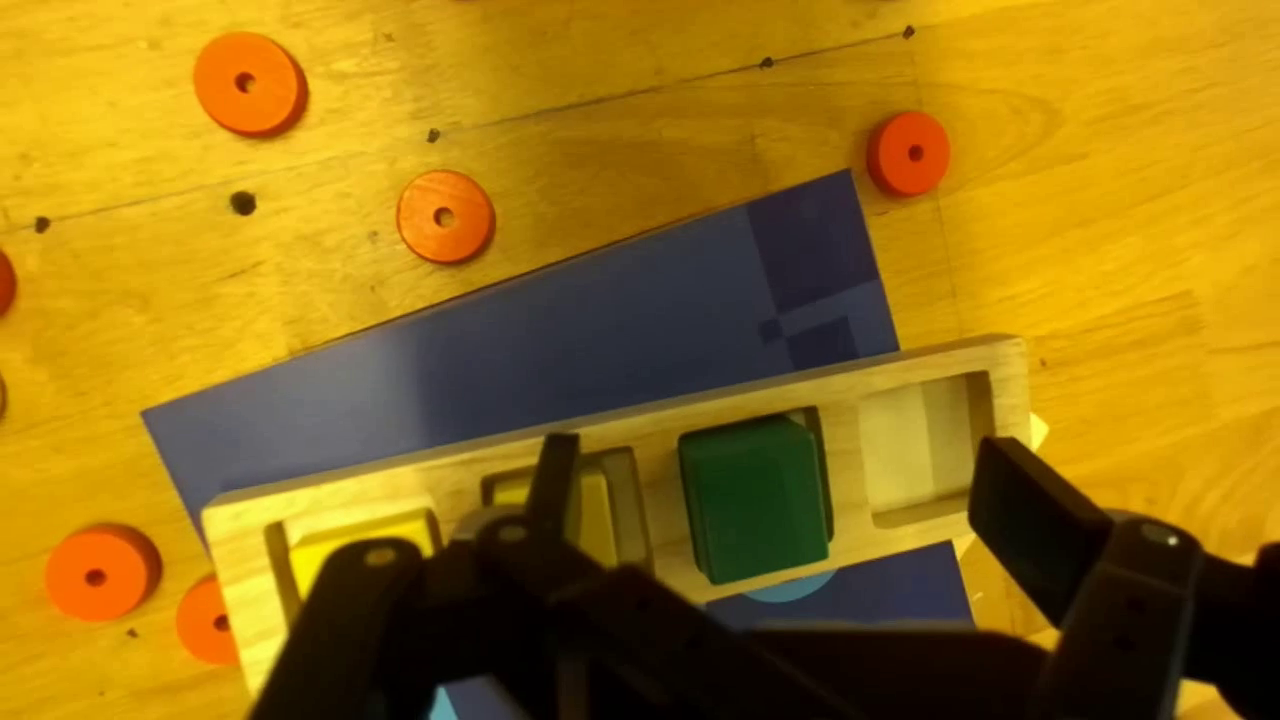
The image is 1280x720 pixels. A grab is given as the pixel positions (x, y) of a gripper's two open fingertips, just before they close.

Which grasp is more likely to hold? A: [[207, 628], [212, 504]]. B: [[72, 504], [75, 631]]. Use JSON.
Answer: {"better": "B", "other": "misses"}

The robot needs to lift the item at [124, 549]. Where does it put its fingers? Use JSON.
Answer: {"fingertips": [[104, 659], [112, 475]]}

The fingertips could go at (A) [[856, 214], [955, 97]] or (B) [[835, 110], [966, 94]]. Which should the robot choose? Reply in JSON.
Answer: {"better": "A", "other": "slips"}

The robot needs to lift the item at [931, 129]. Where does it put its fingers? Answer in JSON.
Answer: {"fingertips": [[891, 89], [917, 218]]}

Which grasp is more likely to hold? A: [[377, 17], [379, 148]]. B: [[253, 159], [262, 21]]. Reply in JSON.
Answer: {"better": "B", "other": "misses"}

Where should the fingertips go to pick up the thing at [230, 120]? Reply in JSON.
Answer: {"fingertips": [[208, 152], [303, 24]]}

